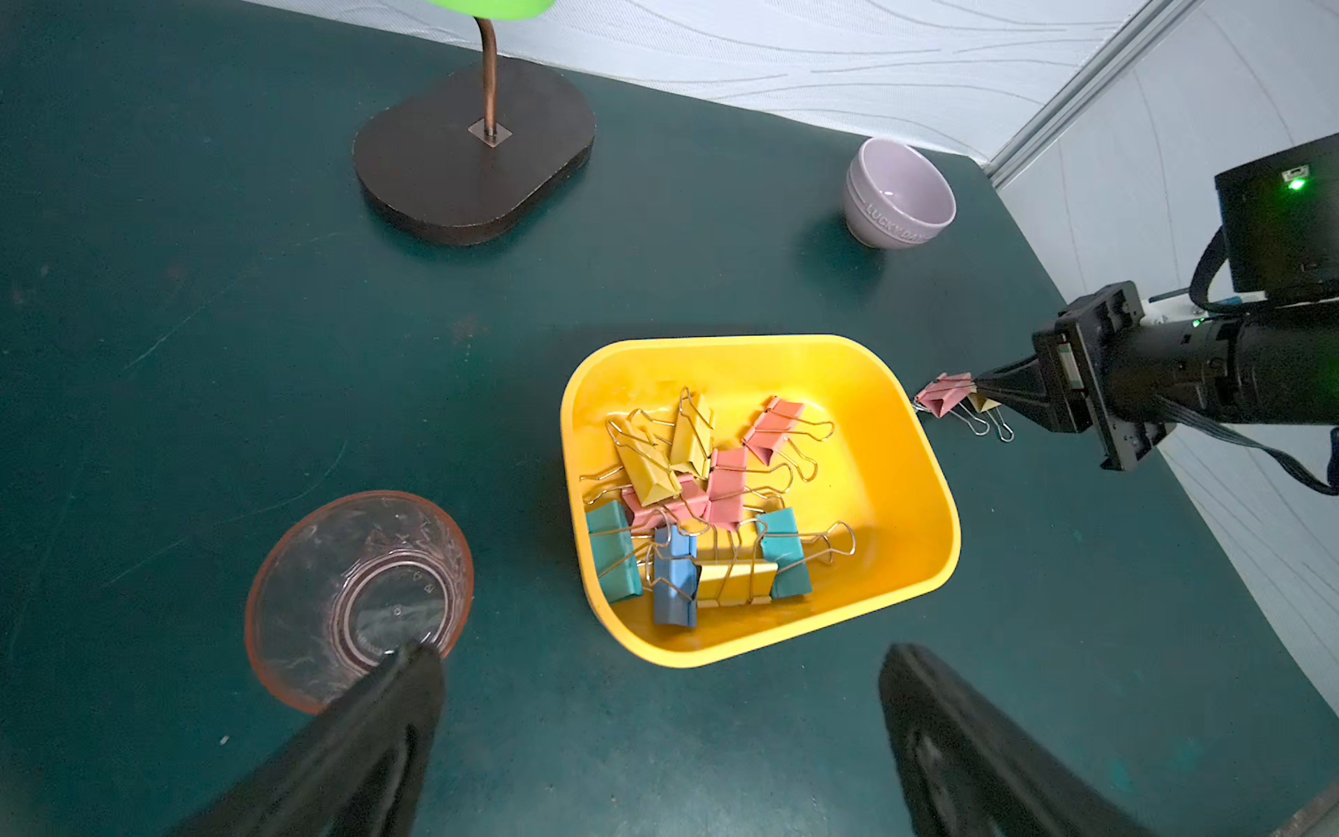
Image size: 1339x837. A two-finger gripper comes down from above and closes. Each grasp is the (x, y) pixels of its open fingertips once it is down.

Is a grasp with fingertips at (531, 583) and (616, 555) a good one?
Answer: Yes

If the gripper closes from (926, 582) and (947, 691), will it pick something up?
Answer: No

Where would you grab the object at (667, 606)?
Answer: [[772, 499], [774, 649]]

